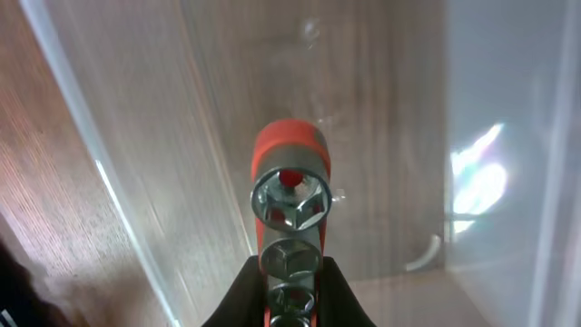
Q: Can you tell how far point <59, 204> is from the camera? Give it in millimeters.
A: The depth is 240 mm.
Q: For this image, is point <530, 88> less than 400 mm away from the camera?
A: yes
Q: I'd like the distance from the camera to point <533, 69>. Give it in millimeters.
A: I'd estimate 187 mm.
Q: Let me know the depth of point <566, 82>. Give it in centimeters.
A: About 19.0 cm.
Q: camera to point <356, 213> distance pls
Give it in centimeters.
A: Close to 22.9 cm.
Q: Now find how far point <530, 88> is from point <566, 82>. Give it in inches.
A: 0.8 in
